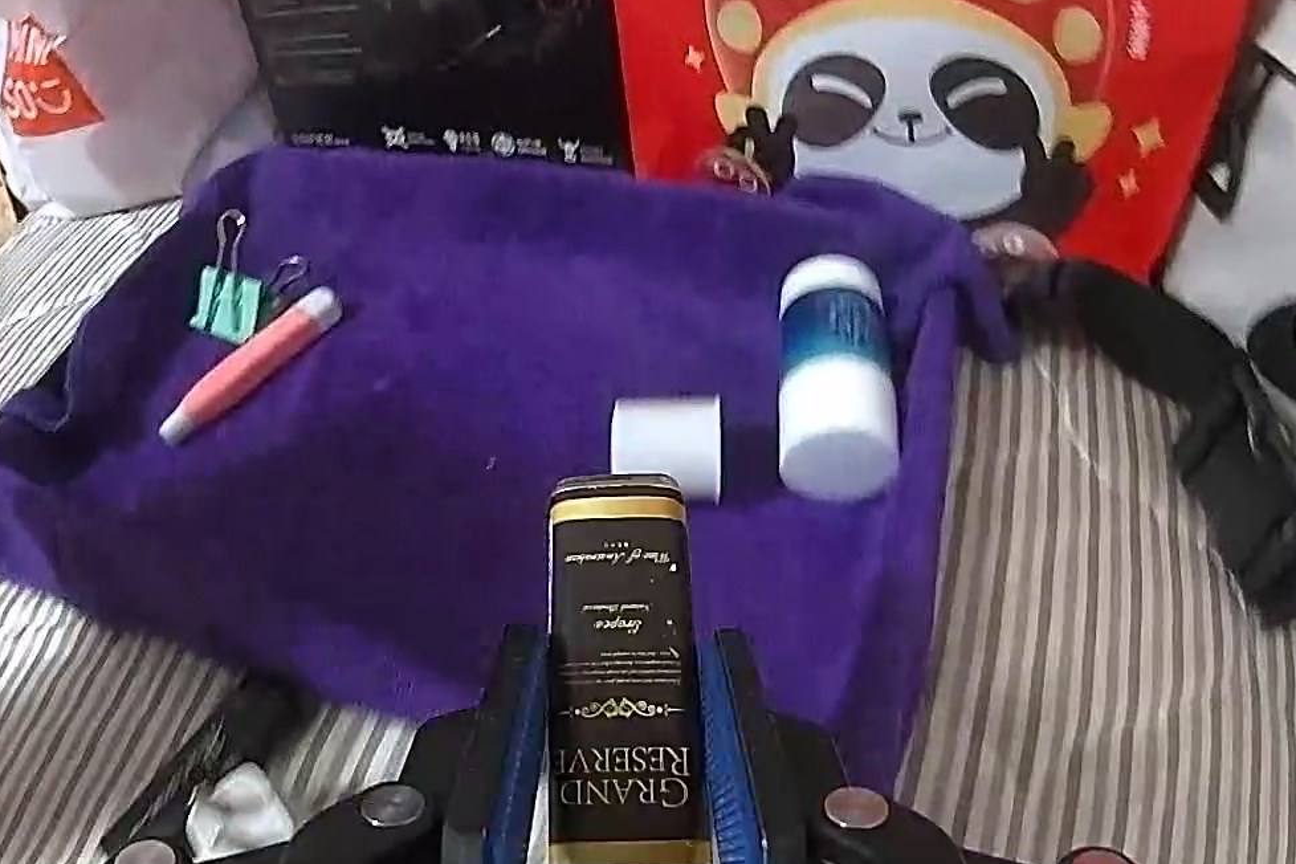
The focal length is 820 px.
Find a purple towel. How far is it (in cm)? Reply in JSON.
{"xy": [353, 533], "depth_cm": 25.1}
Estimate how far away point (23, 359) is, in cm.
34.5
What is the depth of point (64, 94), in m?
0.32
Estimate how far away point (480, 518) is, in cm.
25.0
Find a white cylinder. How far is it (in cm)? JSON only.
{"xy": [839, 436], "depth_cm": 22.0}
